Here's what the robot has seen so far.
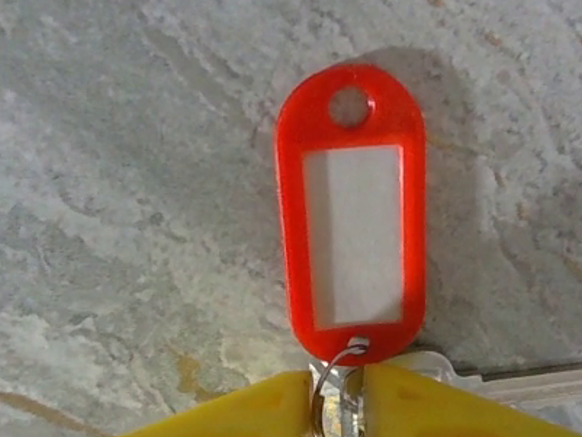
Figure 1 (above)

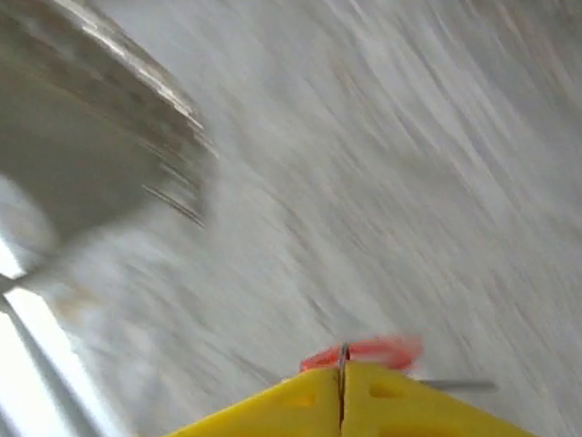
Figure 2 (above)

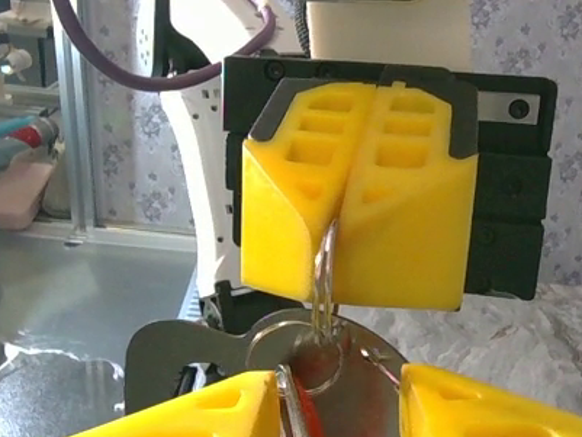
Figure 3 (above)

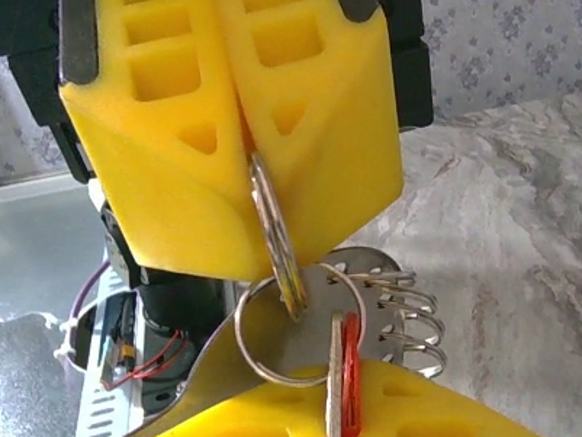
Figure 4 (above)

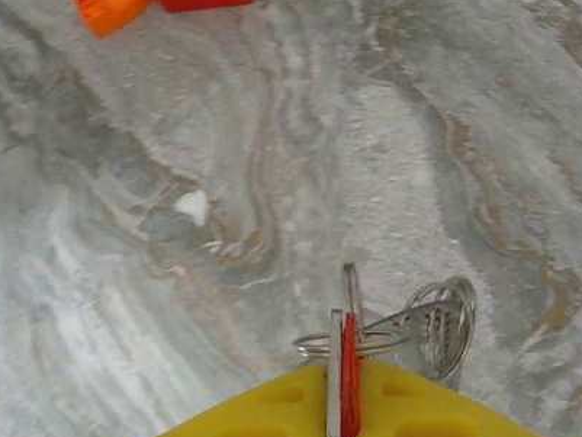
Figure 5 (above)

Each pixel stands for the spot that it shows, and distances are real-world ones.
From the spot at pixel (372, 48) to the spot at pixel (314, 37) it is 0.037 metres.
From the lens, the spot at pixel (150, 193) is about 0.333 metres away.
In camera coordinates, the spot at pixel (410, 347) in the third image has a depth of 0.658 metres.
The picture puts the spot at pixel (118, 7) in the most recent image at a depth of 0.364 metres.
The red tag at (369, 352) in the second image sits 0.241 metres from the camera.
